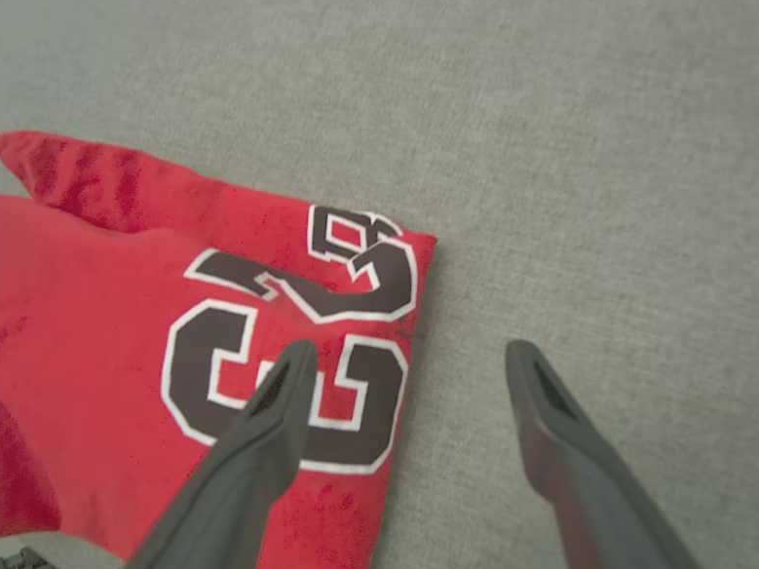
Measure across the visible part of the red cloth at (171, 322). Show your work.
True span ~ 15.5 cm
Edge pixels: (109, 550), (211, 179)
Apparent span = sqrt((211 - 109)**2 + (550 - 179)**2) = 385 px
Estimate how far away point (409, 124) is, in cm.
20.8
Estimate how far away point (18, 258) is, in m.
0.183
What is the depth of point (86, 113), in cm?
26.7
